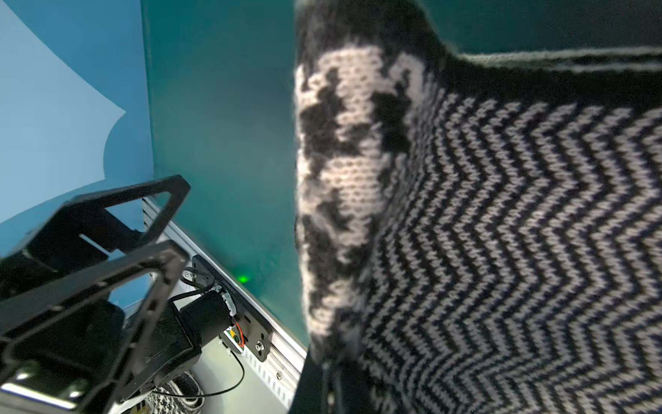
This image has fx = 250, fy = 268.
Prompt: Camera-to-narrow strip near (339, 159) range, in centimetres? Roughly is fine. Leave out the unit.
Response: 6

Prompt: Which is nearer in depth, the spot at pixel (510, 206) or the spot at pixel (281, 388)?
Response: spot at pixel (510, 206)

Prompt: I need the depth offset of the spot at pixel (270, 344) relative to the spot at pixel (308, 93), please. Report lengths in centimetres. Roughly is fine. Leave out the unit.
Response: 32

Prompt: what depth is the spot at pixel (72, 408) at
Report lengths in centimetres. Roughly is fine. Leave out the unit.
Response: 11

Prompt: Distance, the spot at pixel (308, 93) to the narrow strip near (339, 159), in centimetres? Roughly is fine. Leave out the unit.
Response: 2

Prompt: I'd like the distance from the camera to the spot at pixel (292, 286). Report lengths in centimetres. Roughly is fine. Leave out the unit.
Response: 32

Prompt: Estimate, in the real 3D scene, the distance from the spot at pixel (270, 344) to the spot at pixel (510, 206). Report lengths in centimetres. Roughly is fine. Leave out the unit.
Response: 38

